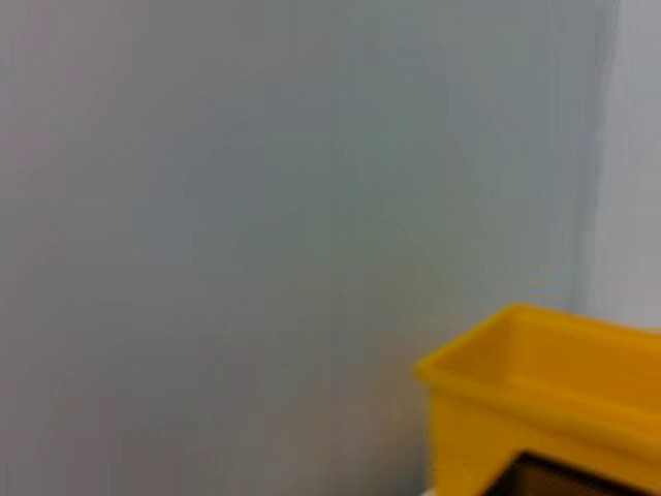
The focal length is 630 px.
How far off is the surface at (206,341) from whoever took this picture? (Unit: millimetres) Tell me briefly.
358mm, roughly.
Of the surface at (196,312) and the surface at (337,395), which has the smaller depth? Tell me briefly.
the surface at (196,312)
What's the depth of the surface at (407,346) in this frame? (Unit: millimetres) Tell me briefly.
Close to 496mm.
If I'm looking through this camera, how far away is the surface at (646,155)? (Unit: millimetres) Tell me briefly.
That's 651mm.
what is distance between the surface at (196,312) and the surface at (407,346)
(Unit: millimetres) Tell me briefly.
Looks like 204mm.
